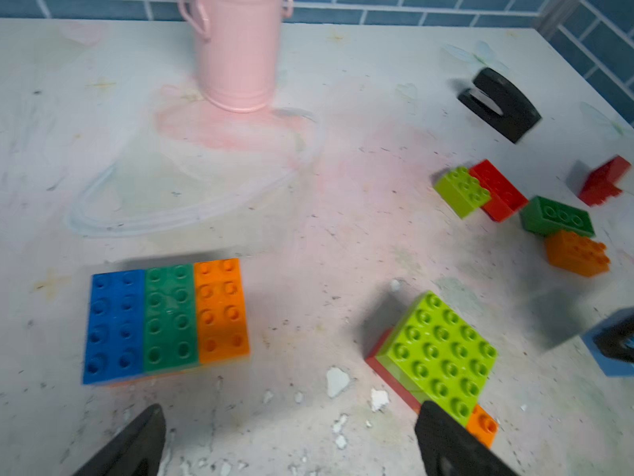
* **far object the spot at pixel (65,214) vs the spot at pixel (128,43):** the spot at pixel (128,43)
* **distance from camera to the spot at pixel (205,407):** 0.174 m
* **the spot at pixel (601,175) observed depth:** 0.376 m
* **closer: the spot at pixel (463,451) or the spot at pixel (535,42):** the spot at pixel (463,451)
* **the spot at pixel (31,325) distance from viewpoint:** 0.169 m
